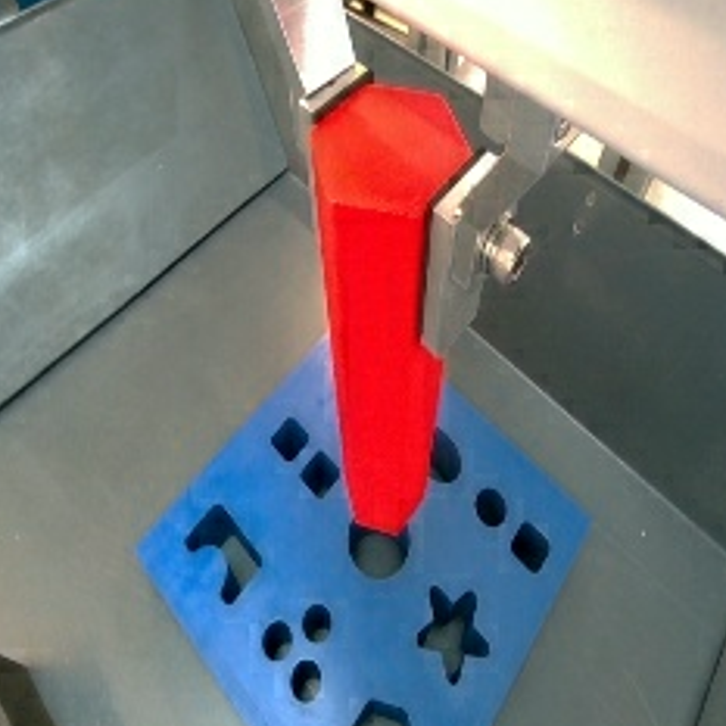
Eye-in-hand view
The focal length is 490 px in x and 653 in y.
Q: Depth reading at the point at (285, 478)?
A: approximately 13.9 inches
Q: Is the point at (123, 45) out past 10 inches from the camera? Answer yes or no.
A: yes
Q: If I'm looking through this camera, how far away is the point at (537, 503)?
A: approximately 13.7 inches
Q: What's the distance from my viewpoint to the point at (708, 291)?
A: approximately 11.9 inches
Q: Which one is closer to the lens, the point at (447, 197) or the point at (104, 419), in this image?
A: the point at (447, 197)
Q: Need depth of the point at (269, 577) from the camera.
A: approximately 12.7 inches
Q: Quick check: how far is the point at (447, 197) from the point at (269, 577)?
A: approximately 10.5 inches
